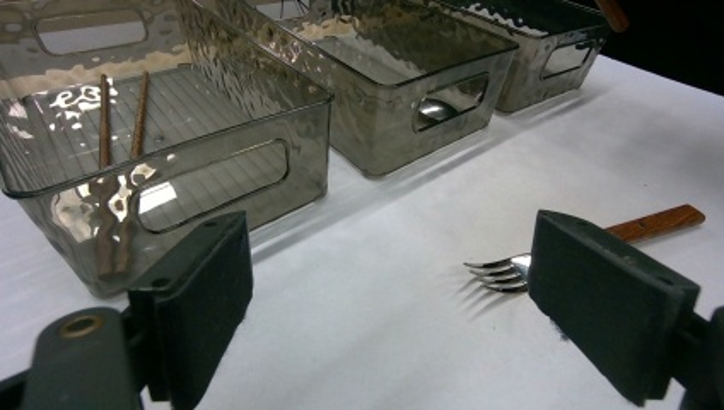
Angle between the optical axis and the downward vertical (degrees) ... 47
